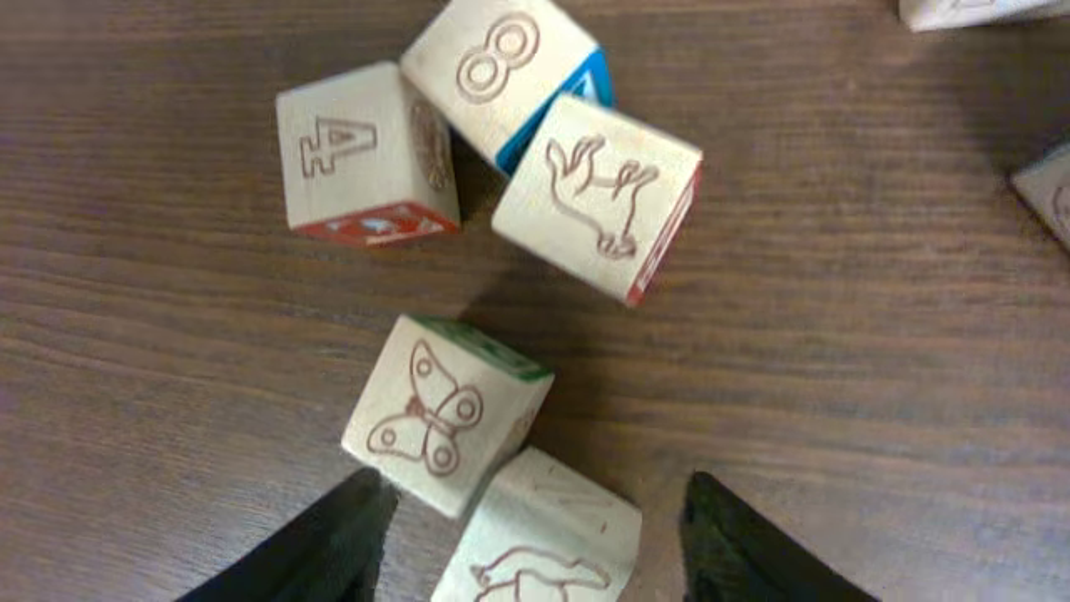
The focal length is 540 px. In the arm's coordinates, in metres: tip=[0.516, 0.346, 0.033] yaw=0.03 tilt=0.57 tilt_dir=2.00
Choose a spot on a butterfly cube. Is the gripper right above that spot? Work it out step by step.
Butterfly cube: at (445, 410)
Going straight down, the gripper lands at: (543, 482)
Error right in the picture ≈ -0.019 m
Error up in the picture ≈ 0.014 m
Picture right, in the arm's axes = (cos(yaw), sin(yaw)) = (cos(0.03), sin(0.03)) = (1.000, 0.030)
Picture up, in the arm's axes = (-sin(yaw), cos(yaw)) = (-0.030, 1.000)
Move = error right × picture right + error up × picture up = -0.019 × (1.000, 0.030) + 0.014 × (-0.030, 1.000) = (-0.019, 0.013) m
New position = tip + move = (0.516, 0.346) + (-0.019, 0.013) = (0.497, 0.359) m
Length of the move = √((-0.019)² + 0.013²) = 0.023 m
Lined up (within 0.02 m)? 0.023 ≥ 0.02, so no
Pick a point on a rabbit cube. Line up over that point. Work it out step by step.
Rabbit cube: at (597, 191)
Going straight down, the gripper lands at: (543, 482)
Error right in the picture ≈ 0.012 m
Error up in the picture ≈ 0.055 m
Picture right, in the arm's axes = (cos(yaw), sin(yaw)) = (cos(0.03), sin(0.03)) = (1.000, 0.030)
Picture up, in the arm's axes = (-sin(yaw), cos(yaw)) = (-0.030, 1.000)
Move = error right × picture right + error up × picture up = 0.012 × (1.000, 0.030) + 0.055 × (-0.030, 1.000) = (0.010, 0.055) m
New position = tip + move = (0.516, 0.346) + (0.010, 0.055) = (0.526, 0.401) m
Length of the move = √(0.010² + 0.055²) = 0.056 m
Lined up before moving (within 0.02 m)? 0.056 ≥ 0.02, so no
